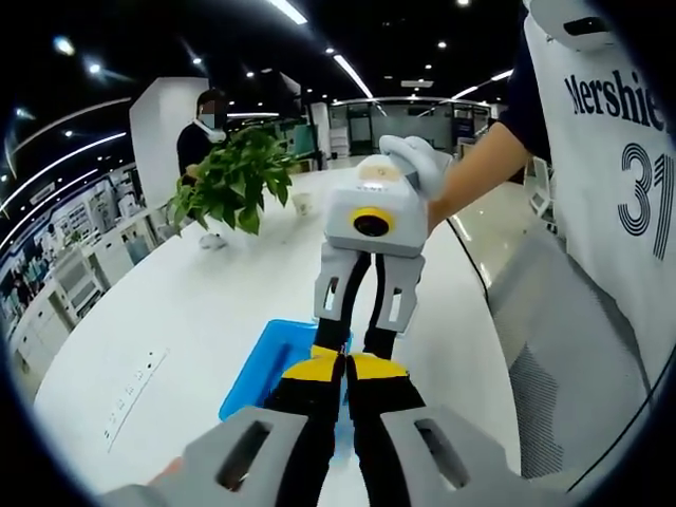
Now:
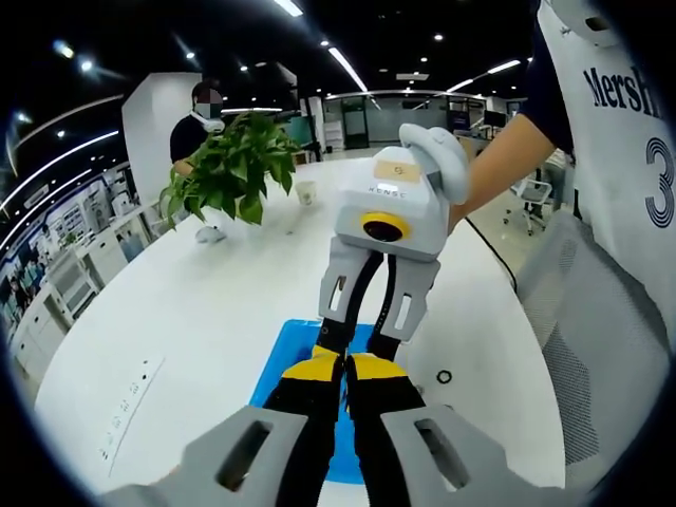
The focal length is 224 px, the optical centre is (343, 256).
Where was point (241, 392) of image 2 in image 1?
[231, 380]
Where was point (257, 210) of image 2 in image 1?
[254, 222]
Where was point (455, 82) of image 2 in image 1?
[460, 89]
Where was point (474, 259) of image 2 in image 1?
[453, 271]
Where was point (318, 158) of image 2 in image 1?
[320, 167]
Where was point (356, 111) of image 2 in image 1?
[362, 117]
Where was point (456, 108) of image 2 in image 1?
[461, 115]
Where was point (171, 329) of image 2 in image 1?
[175, 325]
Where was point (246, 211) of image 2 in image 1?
[245, 222]
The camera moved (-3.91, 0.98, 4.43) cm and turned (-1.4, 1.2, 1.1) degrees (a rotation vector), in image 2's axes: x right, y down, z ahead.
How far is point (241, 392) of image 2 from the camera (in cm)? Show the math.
In image 1: (231, 380)
Lens distortion: too large to triangulate
Depth ≈ 22.1 cm
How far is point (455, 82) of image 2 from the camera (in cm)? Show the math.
In image 1: (460, 89)
Lens distortion: too large to triangulate
Depth ≈ 406.0 cm
